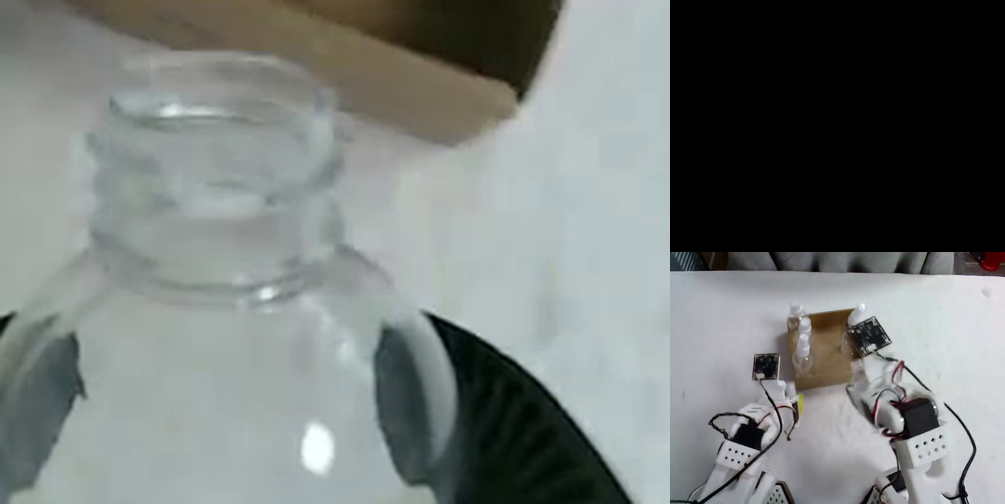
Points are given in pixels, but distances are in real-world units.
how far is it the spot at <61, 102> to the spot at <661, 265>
Roughly 15.8 centimetres.
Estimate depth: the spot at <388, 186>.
Roughly 29.2 centimetres.
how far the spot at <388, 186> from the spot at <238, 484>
Roughly 19.0 centimetres.
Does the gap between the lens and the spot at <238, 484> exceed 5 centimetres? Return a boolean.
True
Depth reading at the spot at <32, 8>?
Roughly 28.5 centimetres.
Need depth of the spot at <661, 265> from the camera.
Roughly 30.0 centimetres.
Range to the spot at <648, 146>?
Roughly 30.5 centimetres.
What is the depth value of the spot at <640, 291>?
Roughly 29.8 centimetres.
